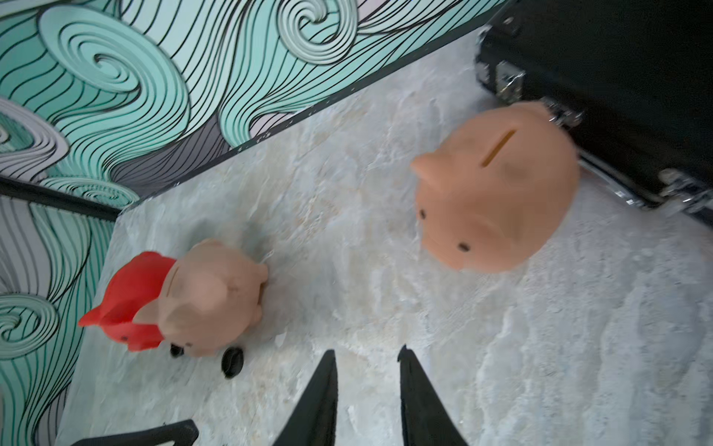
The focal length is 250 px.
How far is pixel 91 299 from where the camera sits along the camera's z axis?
23.75 inches

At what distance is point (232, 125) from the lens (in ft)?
1.573

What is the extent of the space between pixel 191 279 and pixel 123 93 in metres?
0.358

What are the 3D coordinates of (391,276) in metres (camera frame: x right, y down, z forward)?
(0.032, 0.057, 0.274)

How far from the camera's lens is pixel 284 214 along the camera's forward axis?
0.370 meters

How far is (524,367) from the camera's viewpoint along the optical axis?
0.676 feet

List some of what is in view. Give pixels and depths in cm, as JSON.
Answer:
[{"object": "black case", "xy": [617, 58], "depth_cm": 18.5}, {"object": "black plug", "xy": [232, 361], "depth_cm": 32.8}]

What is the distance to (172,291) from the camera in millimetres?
265

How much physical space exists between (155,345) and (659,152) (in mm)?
557

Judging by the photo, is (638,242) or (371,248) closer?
(638,242)

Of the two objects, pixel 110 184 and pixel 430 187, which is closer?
pixel 430 187

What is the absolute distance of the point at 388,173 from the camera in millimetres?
314

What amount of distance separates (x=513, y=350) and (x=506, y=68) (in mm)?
232

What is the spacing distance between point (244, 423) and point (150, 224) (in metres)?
0.461

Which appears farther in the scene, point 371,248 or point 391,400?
point 371,248

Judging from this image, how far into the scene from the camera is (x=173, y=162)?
546 mm

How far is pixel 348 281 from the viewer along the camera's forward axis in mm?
294

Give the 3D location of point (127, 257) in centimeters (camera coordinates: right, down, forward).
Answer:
(-52.1, 7.6, 55.2)
